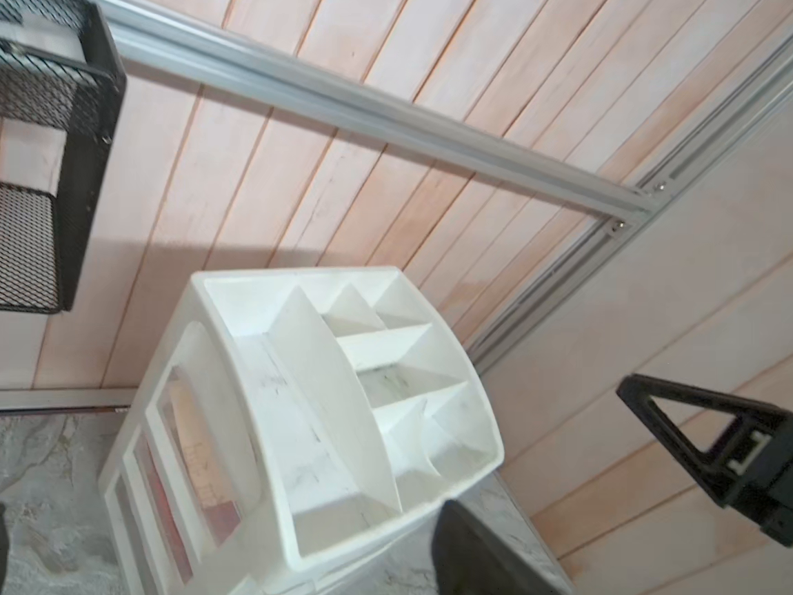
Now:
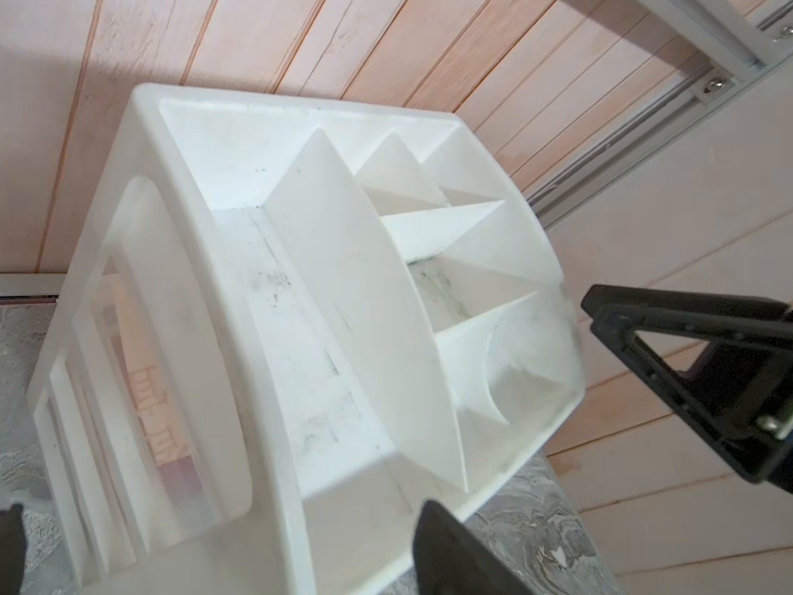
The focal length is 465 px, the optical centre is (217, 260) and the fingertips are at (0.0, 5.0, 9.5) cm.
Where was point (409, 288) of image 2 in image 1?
[354, 381]
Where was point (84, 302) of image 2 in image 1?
[153, 400]
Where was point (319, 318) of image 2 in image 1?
[306, 405]
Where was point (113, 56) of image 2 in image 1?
[167, 237]
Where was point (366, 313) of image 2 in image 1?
[338, 399]
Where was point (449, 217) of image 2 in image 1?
[390, 336]
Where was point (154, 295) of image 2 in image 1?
[202, 390]
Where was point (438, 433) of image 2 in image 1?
[382, 476]
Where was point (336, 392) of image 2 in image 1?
[318, 452]
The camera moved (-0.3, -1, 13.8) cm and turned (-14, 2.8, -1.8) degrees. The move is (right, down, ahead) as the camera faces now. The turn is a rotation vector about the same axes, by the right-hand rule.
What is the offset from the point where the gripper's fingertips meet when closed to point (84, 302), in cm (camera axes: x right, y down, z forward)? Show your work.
In image 1: (153, 400)
Lens distortion: small
Without the rotation = (153, 400) rotated by (14, -2.8, 1.8) degrees = (130, 281)
Parallax in x = 130 - 84 = 46 px
Pixels from centre = 130 - 217 = -87 px
Depth = (focal length * move right - pixels from centre * move ahead) / parallax = (465 * (-0.3) - (-87) * 13.8) / 46 = (-139.5 - (-1200.6)) / 46 = 1061.1 / 46 = 23.1 cm
Right of the camera ~ -6.6 cm
Down from the camera ~ 1.9 cm
Offset = (right, down, depth) - fingertips = (-6.6, 1.9, 23.1) - (0.0, 5.0, 9.5) = (-6.6, -3.1, 13.6) cm
Is that point where the fingertips would close? no
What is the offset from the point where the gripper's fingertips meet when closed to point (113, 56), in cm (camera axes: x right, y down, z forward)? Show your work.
In image 1: (167, 237)
Lens distortion: small, but non-square pixels can throw off triangulation
Estimated depth ~ 29.3 cm
Right of the camera ~ -6.6 cm
Down from the camera ~ -12.1 cm
Offset = (right, down, depth) - fingertips = (-6.6, -12.1, 29.3) - (0.0, 5.0, 9.5) = (-6.6, -17.1, 19.8) cm
Is that point where the fingertips would close? no
